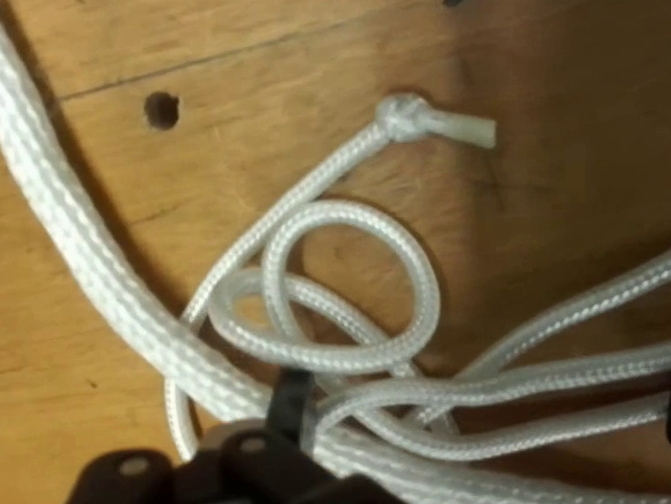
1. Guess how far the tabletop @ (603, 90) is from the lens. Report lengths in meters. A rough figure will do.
I'd say 0.15 meters.
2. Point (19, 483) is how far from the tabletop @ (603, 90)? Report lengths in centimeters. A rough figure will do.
My estimate is 21 centimeters.
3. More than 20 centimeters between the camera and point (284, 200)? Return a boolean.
false
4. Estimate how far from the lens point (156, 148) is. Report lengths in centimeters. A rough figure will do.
Point (156, 148) sits about 18 centimeters away.
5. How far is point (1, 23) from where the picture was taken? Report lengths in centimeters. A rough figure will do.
That's 18 centimeters.
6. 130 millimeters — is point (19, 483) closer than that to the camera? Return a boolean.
false
